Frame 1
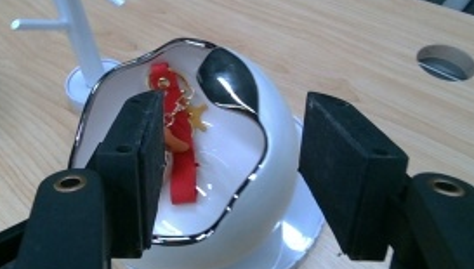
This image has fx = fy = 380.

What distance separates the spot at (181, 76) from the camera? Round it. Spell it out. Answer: twenty-six centimetres
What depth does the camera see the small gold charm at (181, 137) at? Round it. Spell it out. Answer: twenty-six centimetres
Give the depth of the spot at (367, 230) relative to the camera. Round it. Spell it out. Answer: eight centimetres
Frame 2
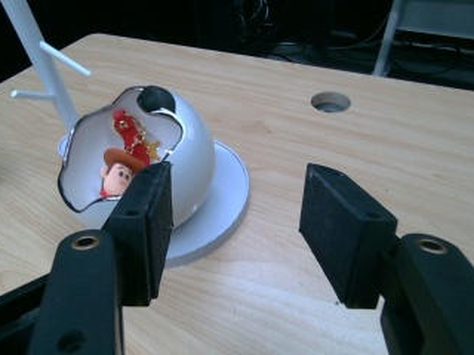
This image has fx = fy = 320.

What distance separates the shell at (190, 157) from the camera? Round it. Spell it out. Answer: twenty-three centimetres
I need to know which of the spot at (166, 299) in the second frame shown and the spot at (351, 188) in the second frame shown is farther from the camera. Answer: the spot at (166, 299) in the second frame shown
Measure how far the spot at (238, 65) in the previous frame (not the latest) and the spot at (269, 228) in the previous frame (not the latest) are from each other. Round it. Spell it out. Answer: eight centimetres
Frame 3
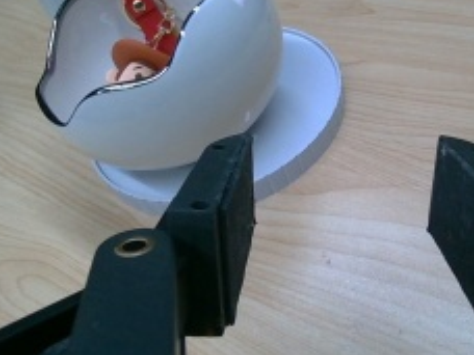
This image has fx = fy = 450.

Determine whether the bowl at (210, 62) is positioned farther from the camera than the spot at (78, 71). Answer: no
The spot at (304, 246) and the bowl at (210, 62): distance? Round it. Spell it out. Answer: ten centimetres
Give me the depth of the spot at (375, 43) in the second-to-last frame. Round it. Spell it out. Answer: one hundred seventy-seven centimetres
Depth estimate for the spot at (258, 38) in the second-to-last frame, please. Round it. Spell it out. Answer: one hundred seventy-one centimetres
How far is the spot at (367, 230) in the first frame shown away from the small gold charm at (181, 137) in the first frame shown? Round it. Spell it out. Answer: nineteen centimetres
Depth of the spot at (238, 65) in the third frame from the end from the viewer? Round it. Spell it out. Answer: nineteen centimetres
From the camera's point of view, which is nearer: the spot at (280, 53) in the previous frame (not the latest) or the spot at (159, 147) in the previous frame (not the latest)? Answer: the spot at (159, 147) in the previous frame (not the latest)
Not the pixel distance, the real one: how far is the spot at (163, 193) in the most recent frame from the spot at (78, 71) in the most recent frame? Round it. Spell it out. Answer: nine centimetres
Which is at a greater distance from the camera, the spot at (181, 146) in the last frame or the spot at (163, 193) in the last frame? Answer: the spot at (163, 193) in the last frame
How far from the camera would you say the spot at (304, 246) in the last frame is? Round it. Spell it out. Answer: twenty-two centimetres
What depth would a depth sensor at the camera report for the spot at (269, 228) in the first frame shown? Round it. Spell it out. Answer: twenty centimetres
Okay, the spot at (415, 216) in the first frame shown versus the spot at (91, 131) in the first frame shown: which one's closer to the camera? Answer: the spot at (415, 216) in the first frame shown
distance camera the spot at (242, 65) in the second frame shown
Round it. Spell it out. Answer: fifty-one centimetres
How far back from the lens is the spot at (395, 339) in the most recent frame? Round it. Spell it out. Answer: eighteen centimetres
